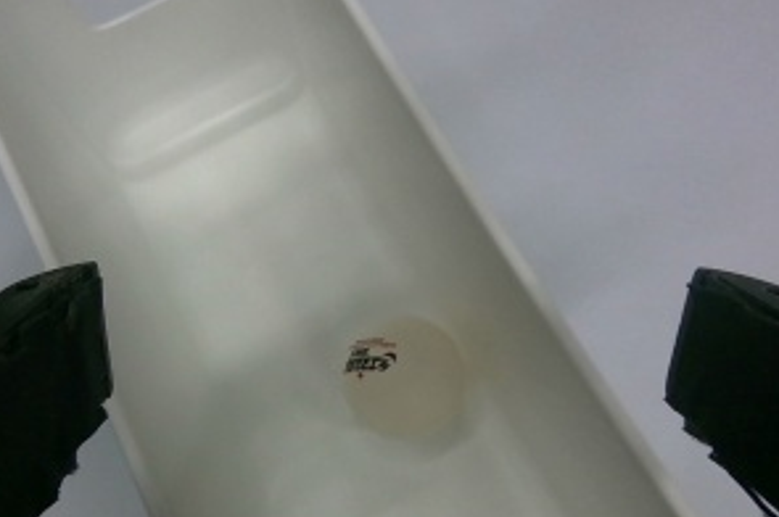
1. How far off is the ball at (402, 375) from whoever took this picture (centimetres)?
20.9 centimetres.
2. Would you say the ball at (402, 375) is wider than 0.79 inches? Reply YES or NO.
YES.
